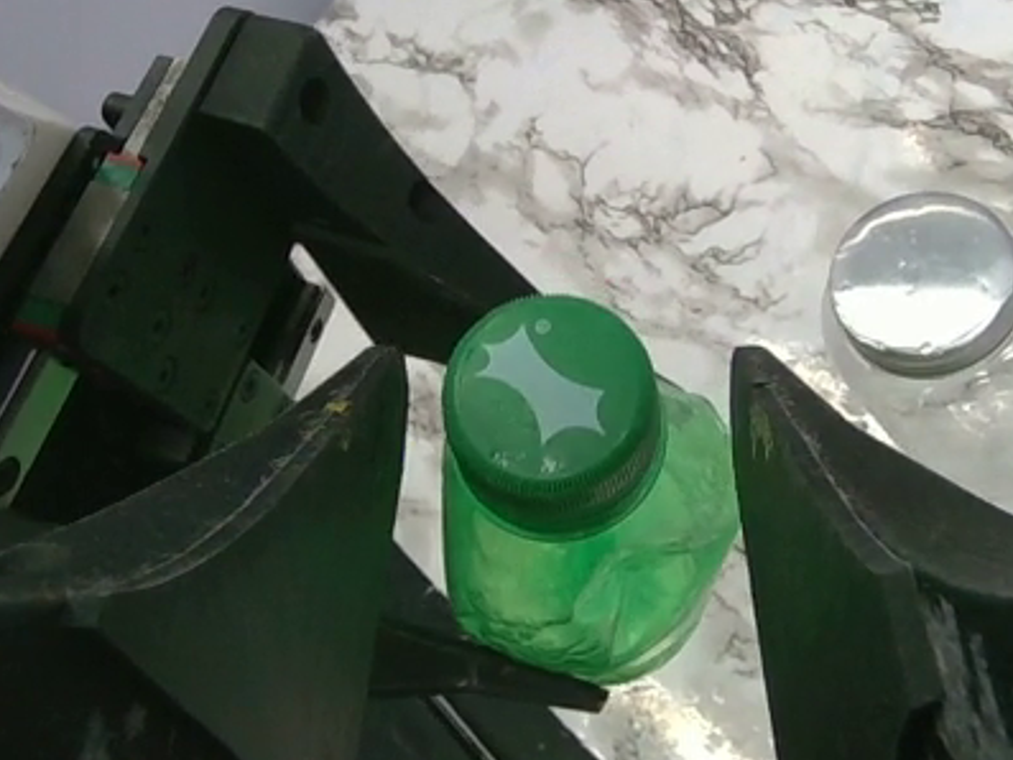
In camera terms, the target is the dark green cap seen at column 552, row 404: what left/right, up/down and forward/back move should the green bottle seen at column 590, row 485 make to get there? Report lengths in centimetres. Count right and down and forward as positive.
[-0.5, -1.0, +0.3]
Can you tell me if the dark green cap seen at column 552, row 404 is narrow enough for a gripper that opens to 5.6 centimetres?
Yes.
